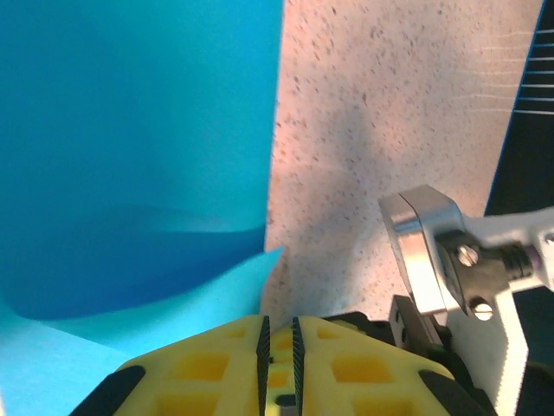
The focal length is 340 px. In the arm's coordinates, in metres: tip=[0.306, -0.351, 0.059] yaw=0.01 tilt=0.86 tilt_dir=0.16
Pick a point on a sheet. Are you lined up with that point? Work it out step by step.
Sheet: pixel (130, 130)
Where the gripper would land, going straight down: (184, 271)
Error right in the image ≈ -0.012 m
Error up in the image ≈ 0.052 m
Image right, in the arm's axes = (cos(yaw), sin(yaw)) = (cos(0.01), sin(0.01)) = (1.000, 0.010)
Image up, in the arm's axes = (-sin(yaw), cos(yaw)) = (-0.010, 1.000)
Move = error right × image right + error up × image up = -0.012 × (1.000, 0.010) + 0.052 × (-0.010, 1.000) = (-0.013, 0.052) m
Goal = tip + move = (0.306, -0.351) + (-0.013, 0.052) = (0.293, -0.299) m
Length of the move = √((-0.013)² + 0.052²) = 0.054 m
Lined up (within 0.02 m)? 0.054 ≥ 0.02, so no
